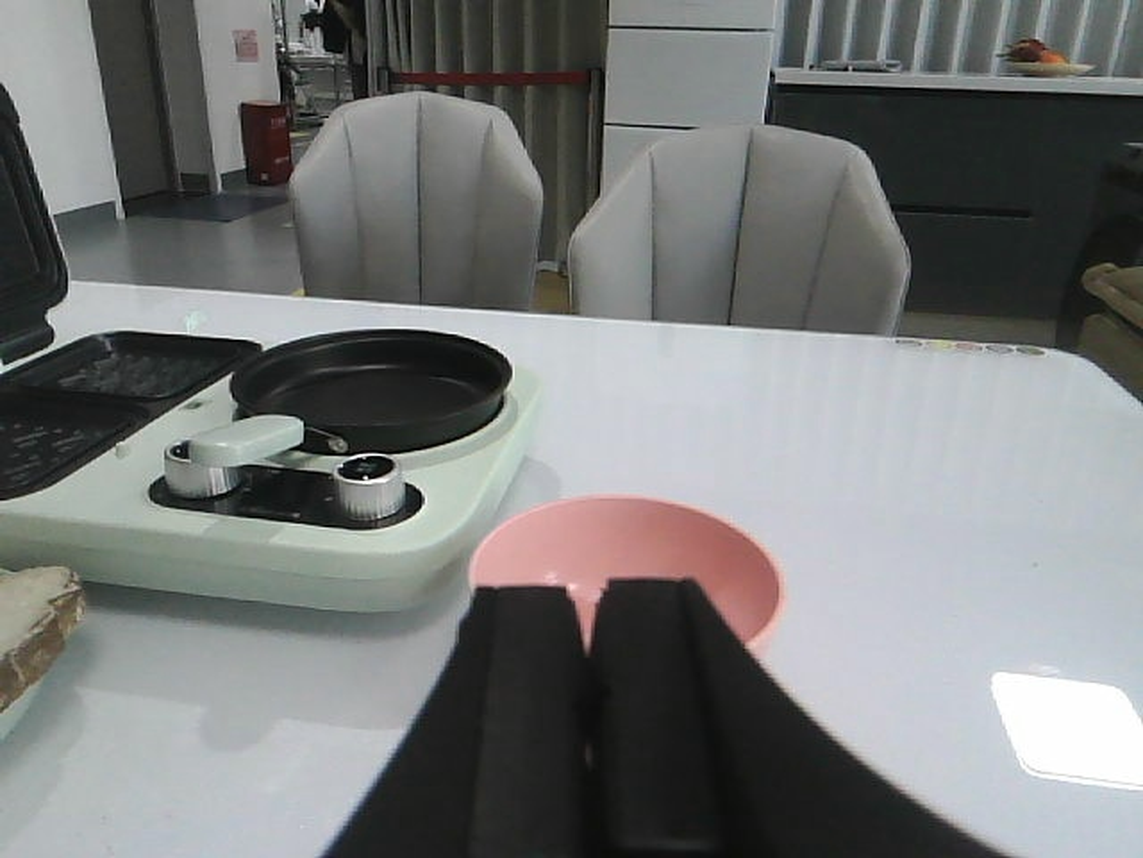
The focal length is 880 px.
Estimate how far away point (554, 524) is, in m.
0.419
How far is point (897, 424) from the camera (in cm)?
67.9
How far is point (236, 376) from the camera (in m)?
0.524
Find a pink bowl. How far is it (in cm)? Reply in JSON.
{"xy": [577, 544], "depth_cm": 42.4}
